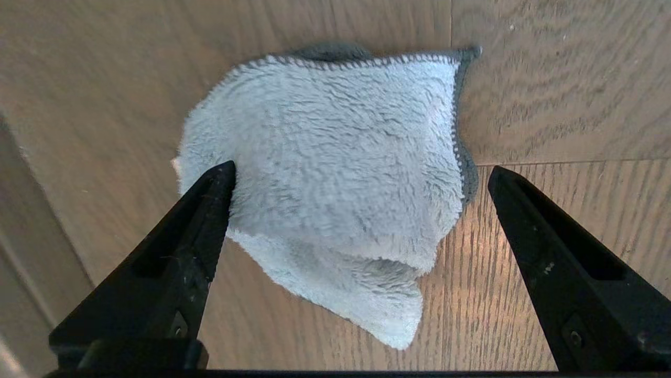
the surface at (393, 31) range from camera (cm): 13.3
real distance the surface at (464, 318) to the surface at (440, 314) (cm): 1.4
the surface at (327, 107) z distance from camera (cm): 11.7
the surface at (375, 111) depth estimate (cm): 11.6
camera-to-surface at (562, 44) distance (cm): 12.7
estimated depth of the surface at (440, 314) (cm): 19.9
the surface at (644, 175) depth (cm): 14.5
viewer distance to the surface at (464, 318) (cm): 19.7
